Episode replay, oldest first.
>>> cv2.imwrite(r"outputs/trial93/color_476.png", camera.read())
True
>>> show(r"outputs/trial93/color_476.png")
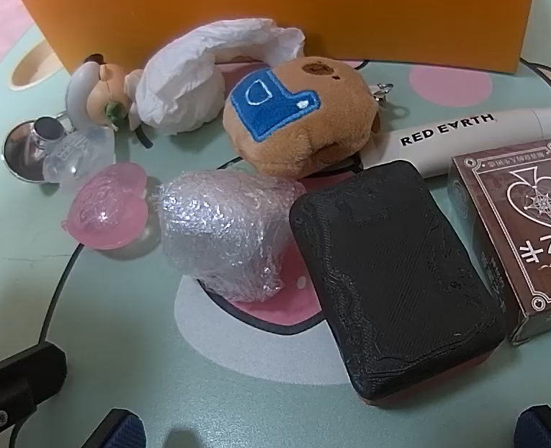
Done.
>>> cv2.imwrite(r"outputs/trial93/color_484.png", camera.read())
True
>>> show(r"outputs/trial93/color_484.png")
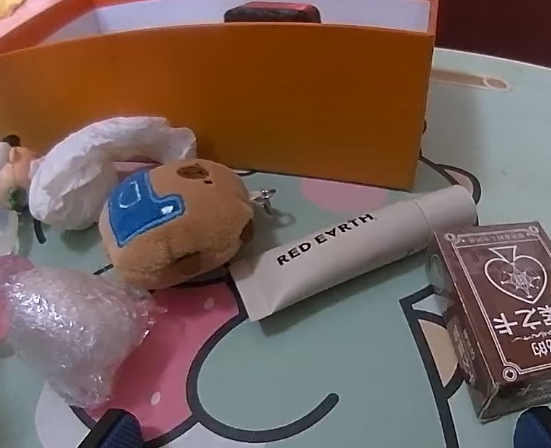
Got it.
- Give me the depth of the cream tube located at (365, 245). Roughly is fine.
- roughly 14 cm
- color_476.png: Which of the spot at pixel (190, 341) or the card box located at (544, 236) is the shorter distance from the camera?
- the card box located at (544, 236)
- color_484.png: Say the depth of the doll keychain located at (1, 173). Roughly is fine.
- roughly 17 cm
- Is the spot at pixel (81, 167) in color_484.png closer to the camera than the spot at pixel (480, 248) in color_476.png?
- no
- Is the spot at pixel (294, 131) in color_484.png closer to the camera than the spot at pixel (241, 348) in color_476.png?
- no
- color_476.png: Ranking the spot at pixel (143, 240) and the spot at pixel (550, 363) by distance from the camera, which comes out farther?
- the spot at pixel (143, 240)
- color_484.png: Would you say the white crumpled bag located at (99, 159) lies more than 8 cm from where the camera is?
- yes
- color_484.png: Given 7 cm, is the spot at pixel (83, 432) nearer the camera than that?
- no
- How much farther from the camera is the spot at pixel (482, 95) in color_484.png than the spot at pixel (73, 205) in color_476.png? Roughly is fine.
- 7 cm
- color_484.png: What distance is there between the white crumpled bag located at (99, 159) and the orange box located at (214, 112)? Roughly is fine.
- roughly 5 cm
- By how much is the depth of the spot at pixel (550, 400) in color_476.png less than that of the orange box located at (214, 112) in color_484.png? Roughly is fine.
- 8 cm
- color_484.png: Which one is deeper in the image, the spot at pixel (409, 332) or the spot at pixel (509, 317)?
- the spot at pixel (409, 332)
